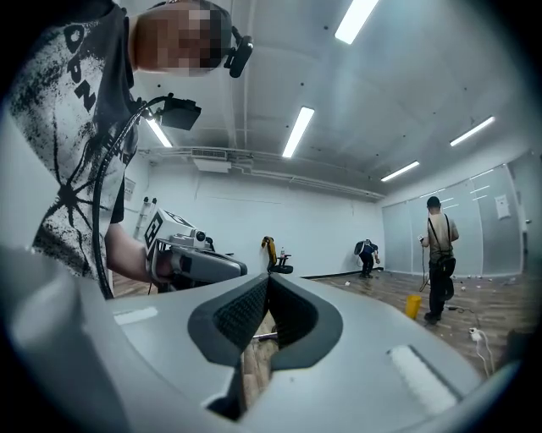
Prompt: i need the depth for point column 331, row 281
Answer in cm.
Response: About 303.9cm.

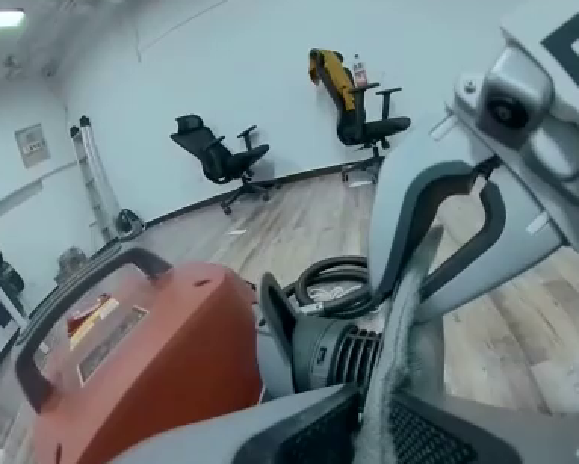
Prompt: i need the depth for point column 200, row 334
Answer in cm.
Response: About 11.1cm.

